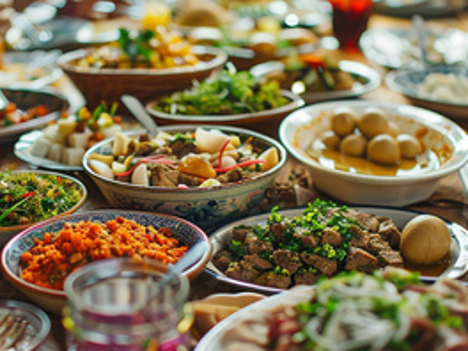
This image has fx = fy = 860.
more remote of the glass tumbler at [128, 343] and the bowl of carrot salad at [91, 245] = bowl of carrot salad
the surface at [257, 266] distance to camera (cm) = 79.2
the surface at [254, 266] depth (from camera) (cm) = 79.2
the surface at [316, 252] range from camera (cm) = 79.8
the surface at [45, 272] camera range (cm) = 73.5
